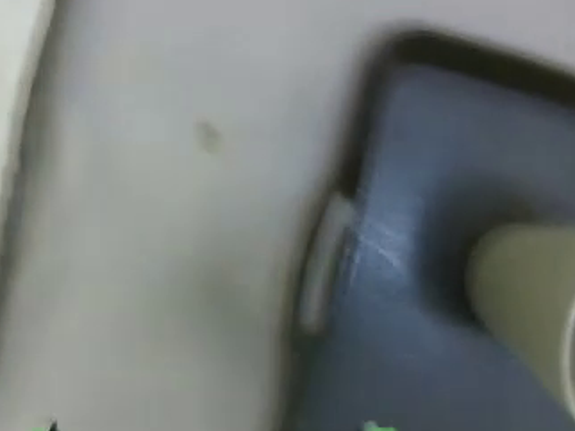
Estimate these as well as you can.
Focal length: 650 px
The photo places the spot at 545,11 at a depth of 35.1 cm.
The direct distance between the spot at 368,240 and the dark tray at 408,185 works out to 3.8 cm.
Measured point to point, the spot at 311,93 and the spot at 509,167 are 11.9 cm apart.
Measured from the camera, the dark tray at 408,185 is 36.0 cm away.
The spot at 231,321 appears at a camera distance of 37.1 cm.
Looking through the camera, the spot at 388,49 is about 35.7 cm away.
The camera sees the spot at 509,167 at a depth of 35.6 cm.
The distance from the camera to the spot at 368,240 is 36.4 cm.
